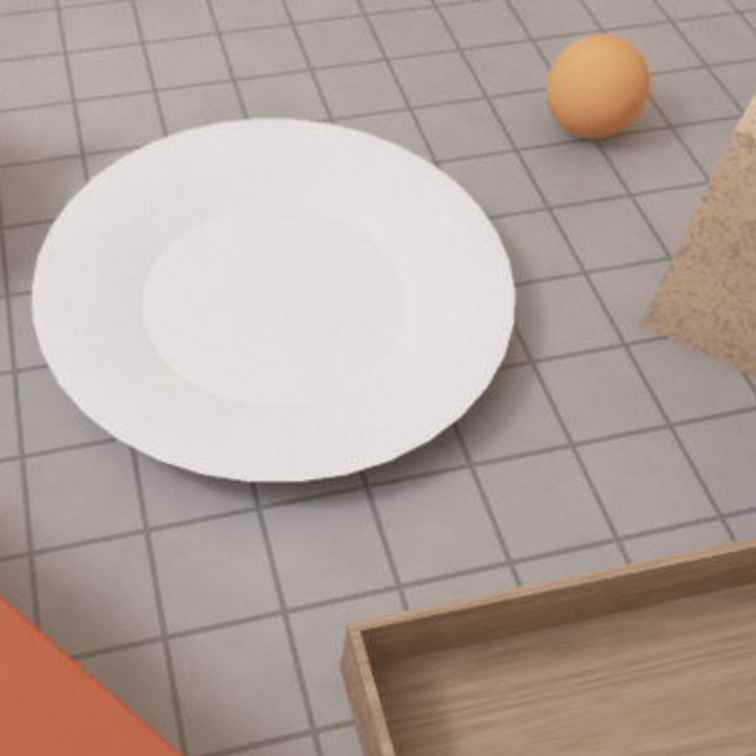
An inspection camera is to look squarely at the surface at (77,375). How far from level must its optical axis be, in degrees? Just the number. 74
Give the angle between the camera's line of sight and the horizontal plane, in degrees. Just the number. 53
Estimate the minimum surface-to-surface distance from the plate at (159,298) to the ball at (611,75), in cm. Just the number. 6.1
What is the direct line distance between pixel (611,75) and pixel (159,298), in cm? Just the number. 19.2
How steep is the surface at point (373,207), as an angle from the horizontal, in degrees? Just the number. 25
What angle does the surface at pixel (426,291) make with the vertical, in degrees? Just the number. 64
